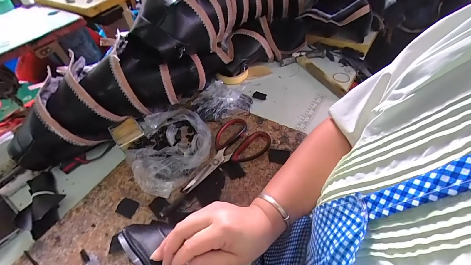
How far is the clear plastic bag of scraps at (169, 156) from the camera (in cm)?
44.2
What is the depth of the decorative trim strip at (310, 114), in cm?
53.5
